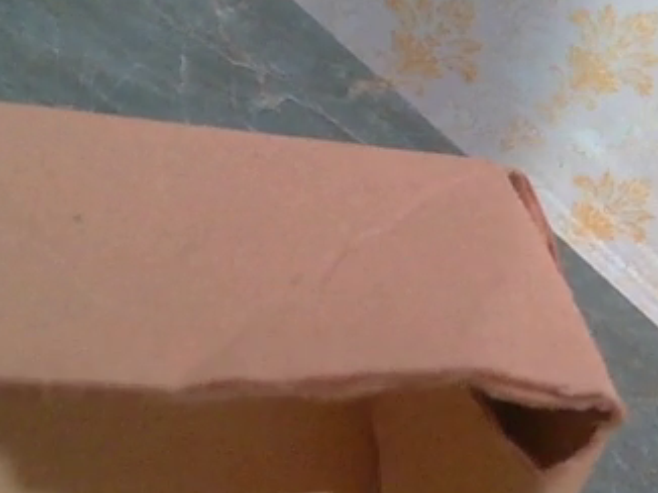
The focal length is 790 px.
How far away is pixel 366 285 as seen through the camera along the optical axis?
6.2 centimetres

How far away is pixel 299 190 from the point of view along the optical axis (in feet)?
0.24

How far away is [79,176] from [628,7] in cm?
37.1

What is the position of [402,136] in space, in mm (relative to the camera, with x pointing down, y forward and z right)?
(-57, 424, 40)

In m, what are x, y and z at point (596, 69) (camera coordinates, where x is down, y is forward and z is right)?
(-0.092, 0.405, 0.139)

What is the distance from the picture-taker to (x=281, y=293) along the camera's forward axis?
60 mm

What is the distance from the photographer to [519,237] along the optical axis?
0.07 meters

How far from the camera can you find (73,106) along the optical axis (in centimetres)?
30.2

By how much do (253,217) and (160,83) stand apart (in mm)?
280

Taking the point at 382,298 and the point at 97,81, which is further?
the point at 97,81

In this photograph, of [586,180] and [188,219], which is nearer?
[188,219]

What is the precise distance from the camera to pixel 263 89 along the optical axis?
1.226 ft

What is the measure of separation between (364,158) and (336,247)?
0.02m

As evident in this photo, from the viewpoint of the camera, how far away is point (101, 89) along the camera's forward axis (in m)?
0.31

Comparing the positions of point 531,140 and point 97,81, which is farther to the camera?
point 531,140

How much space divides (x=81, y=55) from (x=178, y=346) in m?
0.29

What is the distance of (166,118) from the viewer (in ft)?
1.07

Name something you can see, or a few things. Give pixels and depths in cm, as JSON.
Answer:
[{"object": "salmon-orange thin-card paper box", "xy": [85, 257], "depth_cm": 6.1}]
